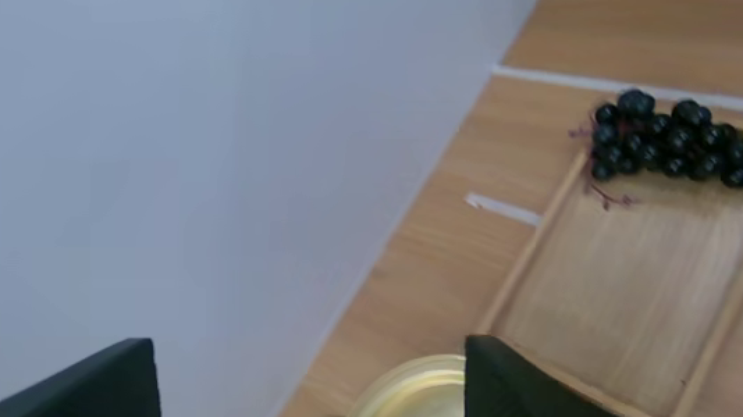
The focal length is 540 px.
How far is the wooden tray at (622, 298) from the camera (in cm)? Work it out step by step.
Real size ≈ 15.9 cm
Edge pixels: (540, 224), (733, 319)
Apparent size = √((733 − 540)² + (319 − 224)²) = 215 px
Depth = focal length × real size / apparent size = 540 × 15.9 / 215 = 39.9 cm
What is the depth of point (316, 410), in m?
0.517
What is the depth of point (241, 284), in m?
0.445
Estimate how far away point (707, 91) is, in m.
0.491
